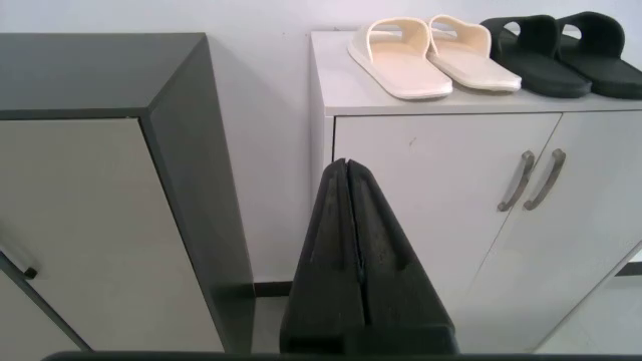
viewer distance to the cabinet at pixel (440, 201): 47.3 cm
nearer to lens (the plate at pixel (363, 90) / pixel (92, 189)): plate not found
